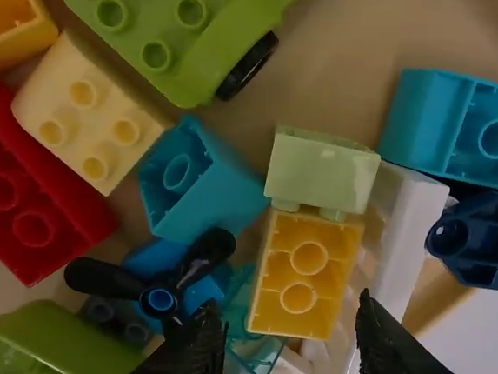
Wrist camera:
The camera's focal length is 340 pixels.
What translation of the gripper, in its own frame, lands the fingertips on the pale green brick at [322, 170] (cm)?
1.1 centimeters to the right, then 3.6 centimeters up, then 2.1 centimeters forward
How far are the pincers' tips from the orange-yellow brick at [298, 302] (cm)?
2.2 centimeters
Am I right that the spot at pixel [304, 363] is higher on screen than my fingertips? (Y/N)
N
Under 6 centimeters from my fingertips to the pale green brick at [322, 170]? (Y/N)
Y
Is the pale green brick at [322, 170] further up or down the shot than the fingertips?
up
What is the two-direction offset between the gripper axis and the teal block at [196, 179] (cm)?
2.8 centimeters to the left, then 3.0 centimeters up
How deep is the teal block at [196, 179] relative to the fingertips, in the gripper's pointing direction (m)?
0.029 meters
